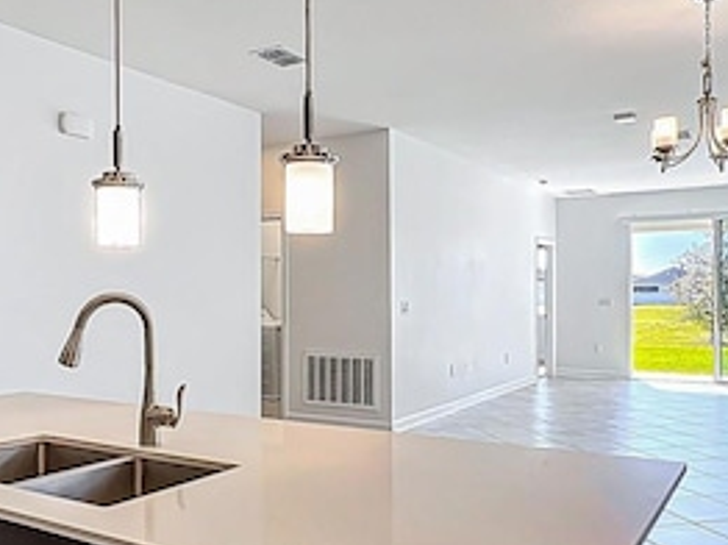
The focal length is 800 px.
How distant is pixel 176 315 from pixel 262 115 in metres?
1.84

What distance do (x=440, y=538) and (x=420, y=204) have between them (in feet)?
21.0

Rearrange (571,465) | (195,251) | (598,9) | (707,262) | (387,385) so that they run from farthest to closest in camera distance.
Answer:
1. (707,262)
2. (387,385)
3. (195,251)
4. (598,9)
5. (571,465)

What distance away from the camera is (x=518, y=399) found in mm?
9100

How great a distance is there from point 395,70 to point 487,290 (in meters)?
4.48

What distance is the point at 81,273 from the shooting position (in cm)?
452

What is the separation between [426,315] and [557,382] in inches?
147

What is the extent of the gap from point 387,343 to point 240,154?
6.96 ft

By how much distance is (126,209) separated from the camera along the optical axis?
230 cm

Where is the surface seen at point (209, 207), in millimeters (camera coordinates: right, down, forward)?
(-1078, -449, 5597)

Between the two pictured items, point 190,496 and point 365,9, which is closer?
point 190,496

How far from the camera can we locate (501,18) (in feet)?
13.4

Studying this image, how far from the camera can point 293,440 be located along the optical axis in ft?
6.90

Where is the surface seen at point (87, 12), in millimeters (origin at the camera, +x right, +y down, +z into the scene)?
(-1350, -1261, 3934)

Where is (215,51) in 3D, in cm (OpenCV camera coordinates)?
(-84, -124, 458)

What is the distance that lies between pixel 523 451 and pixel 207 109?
426 centimetres

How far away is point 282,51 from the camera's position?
15.1 feet

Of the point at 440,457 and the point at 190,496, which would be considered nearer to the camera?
the point at 190,496

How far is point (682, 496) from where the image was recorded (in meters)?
4.85

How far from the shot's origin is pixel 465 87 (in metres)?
5.55

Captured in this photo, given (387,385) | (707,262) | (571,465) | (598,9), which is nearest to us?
(571,465)

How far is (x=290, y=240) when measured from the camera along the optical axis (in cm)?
764
